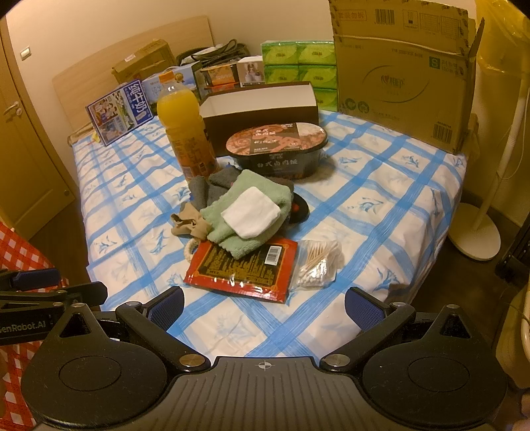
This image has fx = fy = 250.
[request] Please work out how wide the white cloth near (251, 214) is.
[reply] About 73 millimetres.
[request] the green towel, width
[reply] About 140 millimetres.
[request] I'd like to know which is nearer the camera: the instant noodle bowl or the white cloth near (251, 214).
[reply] The white cloth.
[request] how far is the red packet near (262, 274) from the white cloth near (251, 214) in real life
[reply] About 93 millimetres.
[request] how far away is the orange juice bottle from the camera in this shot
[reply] About 424 millimetres.
